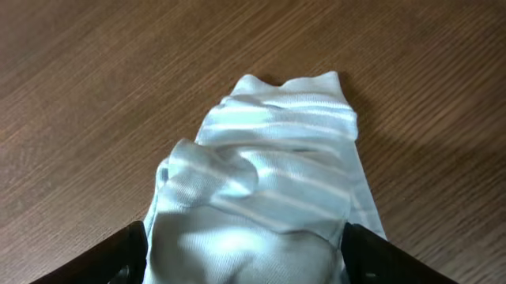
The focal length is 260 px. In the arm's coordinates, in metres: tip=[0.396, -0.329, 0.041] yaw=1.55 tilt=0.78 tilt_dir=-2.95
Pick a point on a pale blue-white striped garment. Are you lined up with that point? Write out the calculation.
Pale blue-white striped garment: at (262, 188)
Spot straight below the gripper: (250, 235)
Gap right in the picture ≈ 0.004 m
Gap up in the picture ≈ 0.017 m
Picture right, in the arm's axes = (cos(yaw), sin(yaw)) = (cos(1.55), sin(1.55)) = (0.021, 1.000)
Picture up, in the arm's axes = (-sin(yaw), cos(yaw)) = (-1.000, 0.021)
Move = gap right × picture right + gap up × picture up = 0.004 × (0.021, 1.000) + 0.017 × (-1.000, 0.021) = (-0.017, 0.004) m
Goal = tip + move = (0.396, -0.329) + (-0.017, 0.004) = (0.379, -0.325) m
Distance to move = √((-0.017)² + 0.004²) = 0.017 m
Lined up (within 0.02 m)? 0.017 < 0.02, so yes
